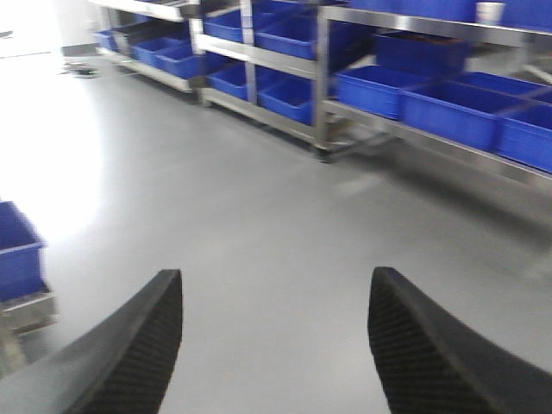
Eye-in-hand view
**What is the distance between the camera and the spot at (301,364) in feet?**
4.4

**Distance of the spot at (494,151) from the lens in feet?**
5.9

**In the actual world, the spot at (473,116) is how far from the spot at (129,264) in feet?**
5.1

**From this vantage point, how far off is the spot at (193,209) in feet?**
7.1

**How far into the scene is the spot at (325,307), counting from the camera in feet?**
5.1

